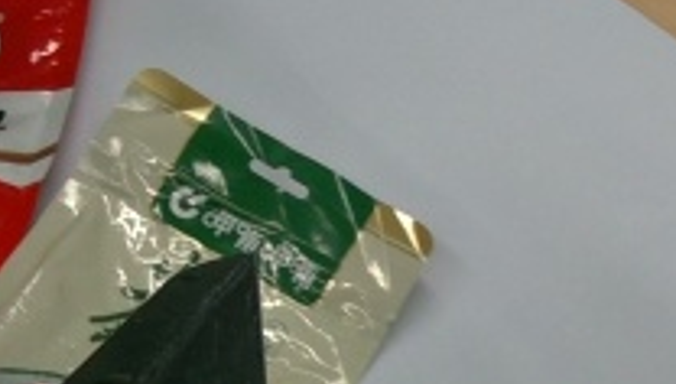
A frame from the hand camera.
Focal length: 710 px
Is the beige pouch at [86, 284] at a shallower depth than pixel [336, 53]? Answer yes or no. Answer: yes
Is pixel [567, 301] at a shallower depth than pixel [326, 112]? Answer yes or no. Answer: yes
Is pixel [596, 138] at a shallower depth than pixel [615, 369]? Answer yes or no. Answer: no
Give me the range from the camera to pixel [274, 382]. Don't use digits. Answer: twenty-five centimetres
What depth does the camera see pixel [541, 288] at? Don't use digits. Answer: twenty-eight centimetres
